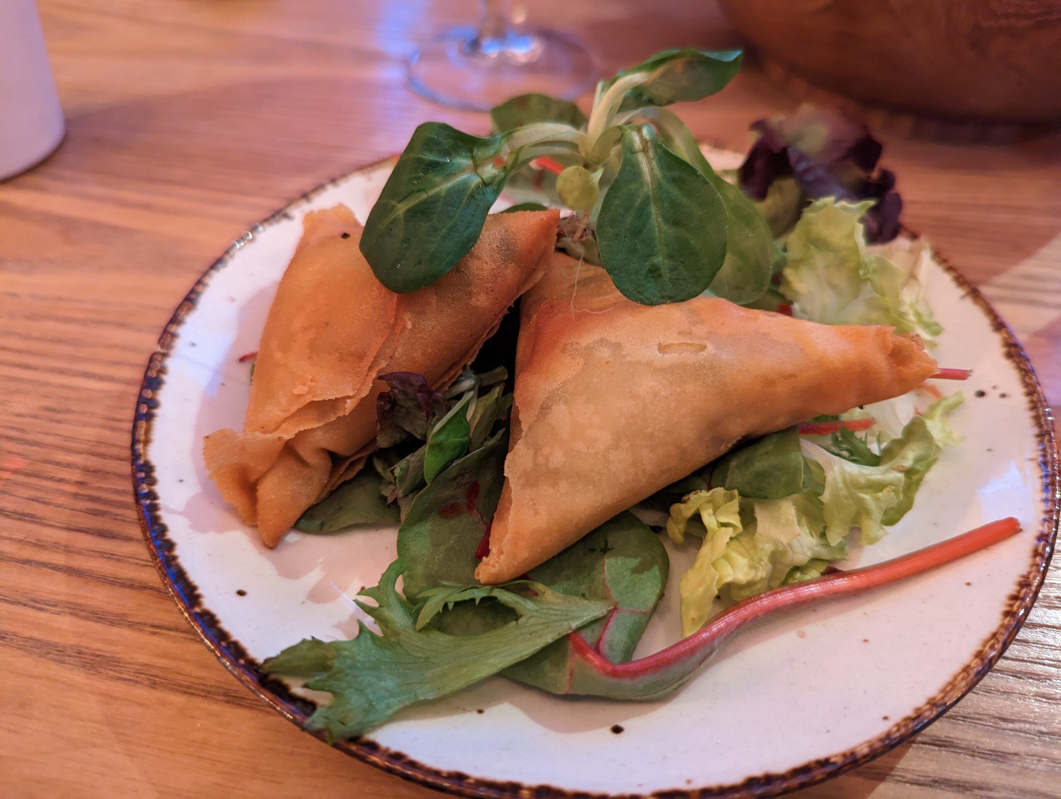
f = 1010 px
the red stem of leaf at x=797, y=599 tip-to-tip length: 9.0 centimeters.
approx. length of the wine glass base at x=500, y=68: 7.8 centimeters.
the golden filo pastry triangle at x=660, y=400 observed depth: 21.5 centimeters.
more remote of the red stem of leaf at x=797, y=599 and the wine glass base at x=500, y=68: The wine glass base.
